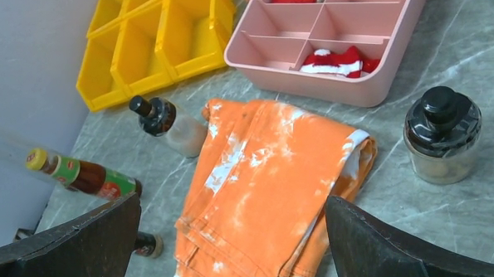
Operator: Closer to the jaws, the black-capped jar at (442, 134) or is it the orange cloth at (261, 213)?
Robot: It's the black-capped jar that's closer.
